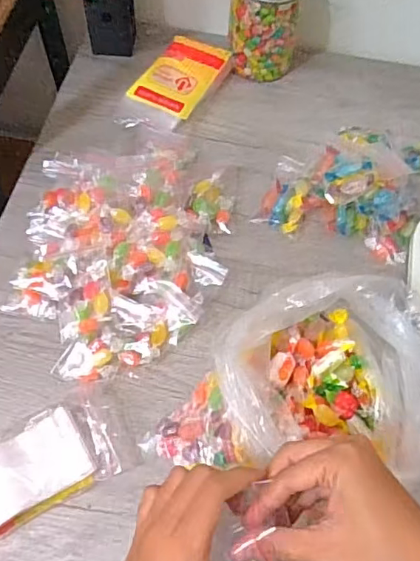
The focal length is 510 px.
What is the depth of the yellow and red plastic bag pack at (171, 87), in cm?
64.8
